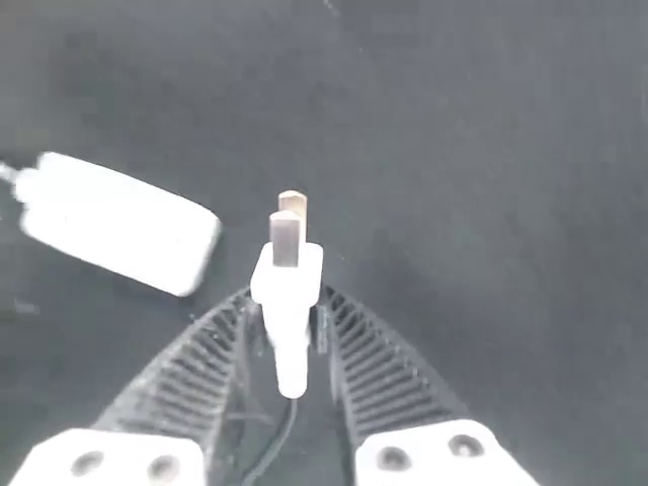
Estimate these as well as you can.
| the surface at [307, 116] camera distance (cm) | 16.5 |
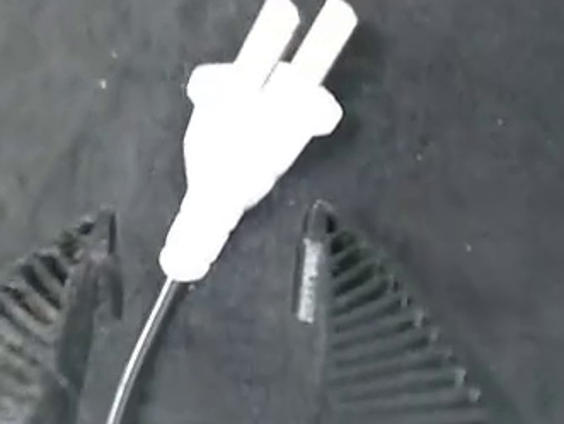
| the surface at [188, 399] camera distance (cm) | 14.8 |
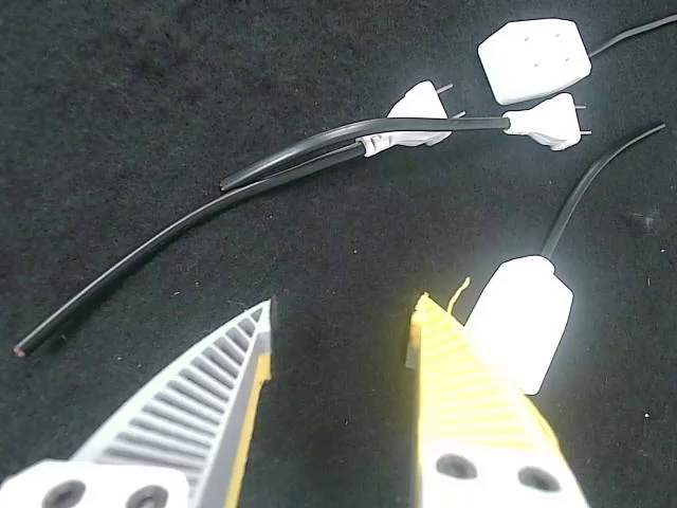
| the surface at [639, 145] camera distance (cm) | 24.2 |
